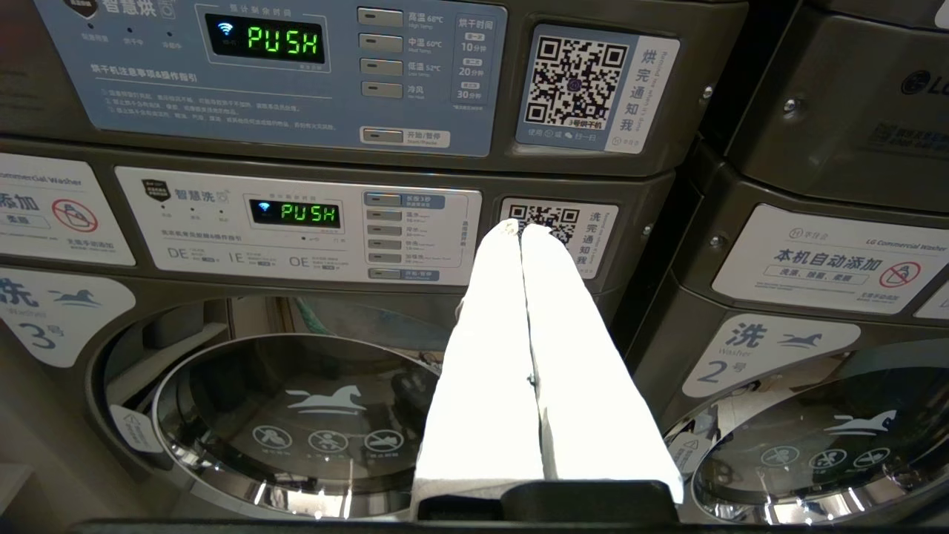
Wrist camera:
If a sheet slid horizontally across the camera's lens and covered the matt white label seen at [809, 260] before the square code sticker seen at [597, 75], which side did it come in from, right or left?
[1] left
[2] right
2

With x increasing toward the image's left edge, which of the matt white label seen at [809, 260] or the square code sticker seen at [597, 75] has the larger x?
[1] the matt white label
[2] the square code sticker
2

